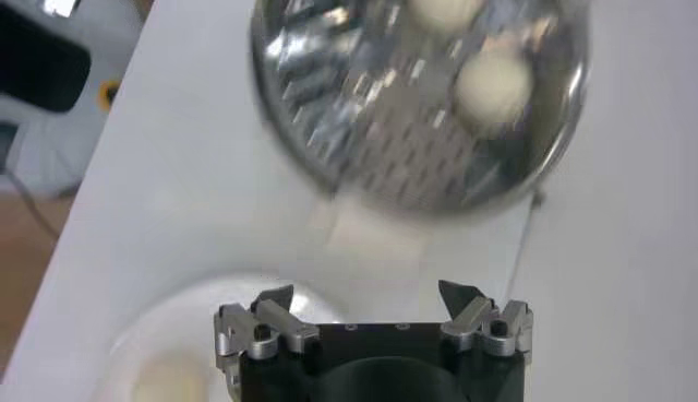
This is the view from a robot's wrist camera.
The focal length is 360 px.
How far back is point (x=365, y=252) relative to the steamer located at (x=327, y=153), as seen by the camera in centimetres?
Answer:
16.5
Point (x=191, y=345) is how far from the camera in centimetres?
Answer:
41.6
is the plate baozi located at (x=168, y=381) closer than 30 cm to the camera
Write 1 for yes and 0 for no.
Answer:
0
What's the camera's distance to point (x=51, y=321) in centimetres?
Answer:
38.4
depth from camera for point (x=672, y=291)
In centimetres, please.
Answer:
62.8
Range to point (x=633, y=267) in centimetres?
Answer:
60.6
